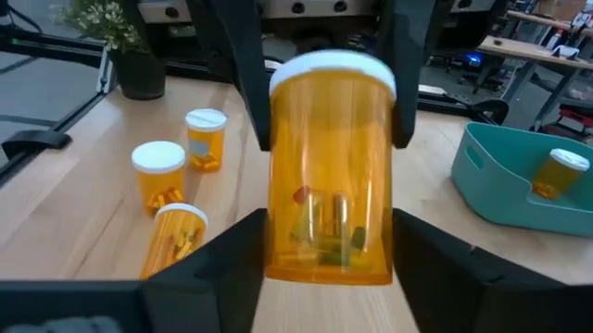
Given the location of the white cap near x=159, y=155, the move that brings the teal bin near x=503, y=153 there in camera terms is 17.4 in to the left, 0.5 in down and 7.3 in back.
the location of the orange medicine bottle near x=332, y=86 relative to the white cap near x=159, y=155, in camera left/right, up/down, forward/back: 5.3 in to the right, 0.5 in up and 7.2 in back
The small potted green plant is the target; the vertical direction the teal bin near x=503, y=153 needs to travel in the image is up.
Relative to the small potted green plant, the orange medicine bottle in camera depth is closer.
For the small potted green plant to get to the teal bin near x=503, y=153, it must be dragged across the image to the right.
